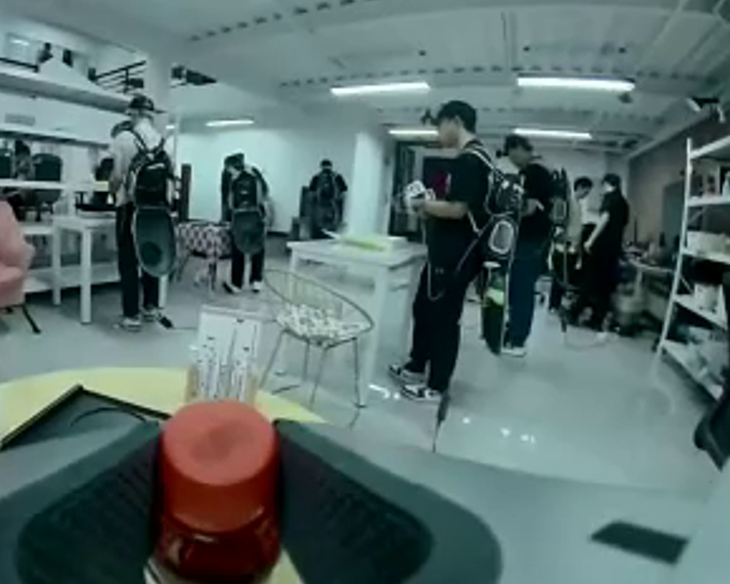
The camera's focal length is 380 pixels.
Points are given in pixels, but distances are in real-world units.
Distance between the spot at pixel column 398, row 18 and the spot at pixel column 197, row 252 please
A rough figure will do.
3.0 meters

From where this photo was taken, how far away is the spot at pixel column 464, row 411? A rough figure will do.
2.3 meters

What is the distance between the spot at pixel column 386, row 139 and the spot at pixel column 396, row 117, measured point to point? A rough figure will do.
0.3 meters

What's the 3D distance the spot at pixel column 464, row 411 to the spot at pixel column 436, row 76? A rough figure will do.
4.1 meters

Judging by depth only, is the spot at pixel column 436, row 76 nearer to the viewer than the spot at pixel column 129, row 320?
No

